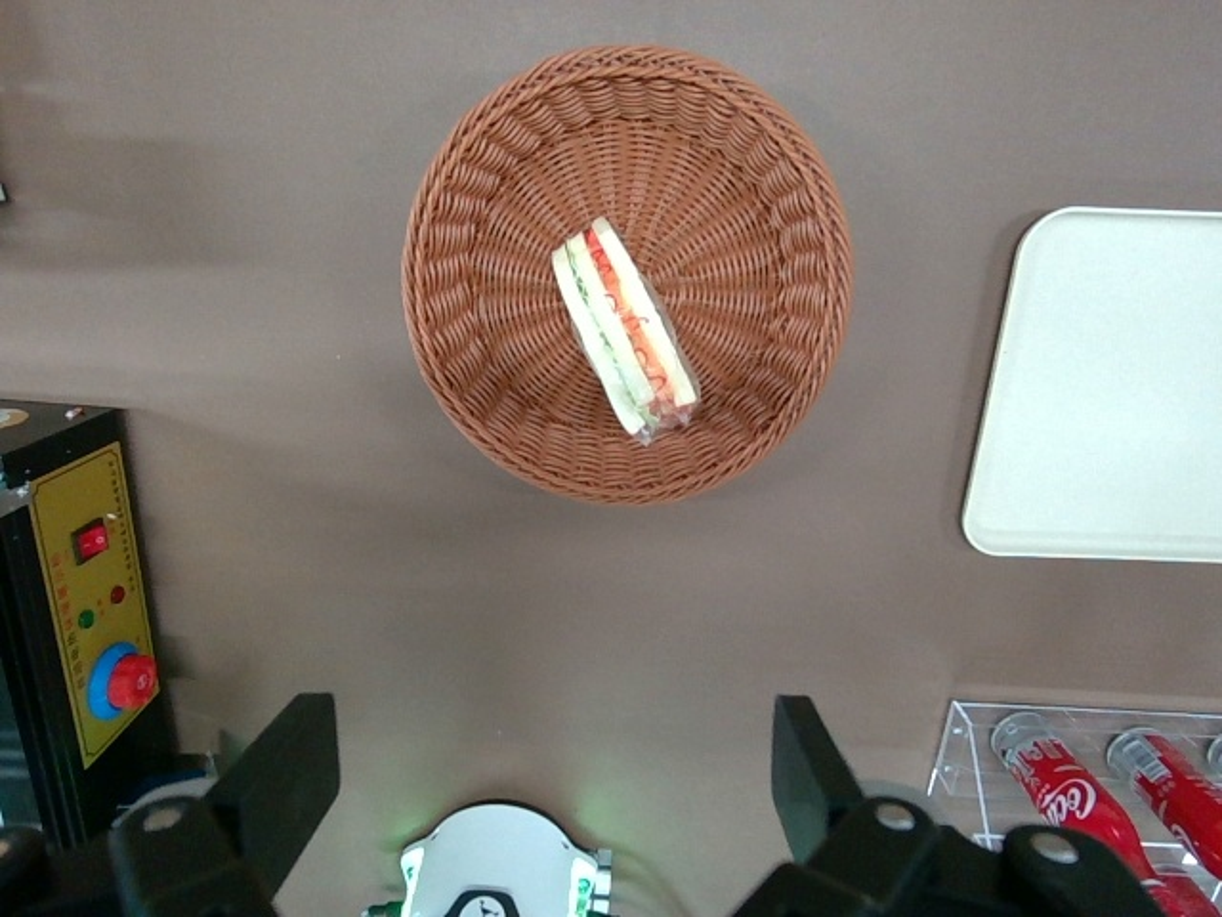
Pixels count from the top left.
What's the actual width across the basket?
approx. 28.8 cm

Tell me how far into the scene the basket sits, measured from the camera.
approx. 48.8 cm

